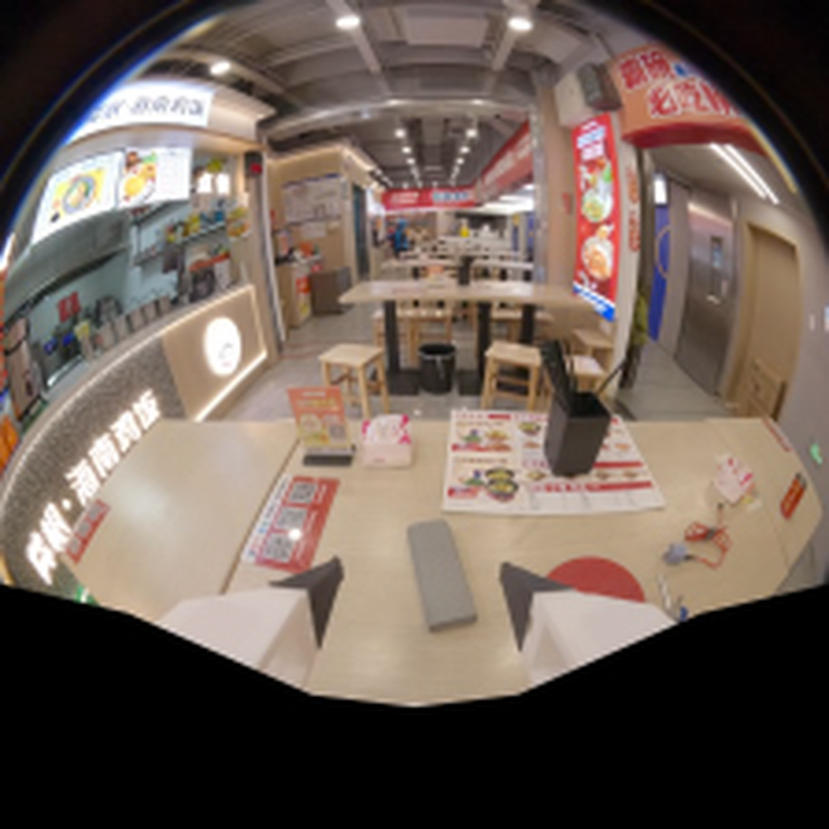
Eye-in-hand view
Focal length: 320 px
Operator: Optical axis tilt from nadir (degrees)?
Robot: 57
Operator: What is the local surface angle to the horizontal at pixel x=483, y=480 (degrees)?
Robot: 1
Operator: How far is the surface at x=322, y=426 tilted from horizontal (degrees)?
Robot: 90
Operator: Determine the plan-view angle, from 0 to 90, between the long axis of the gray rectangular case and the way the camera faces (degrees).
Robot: 7
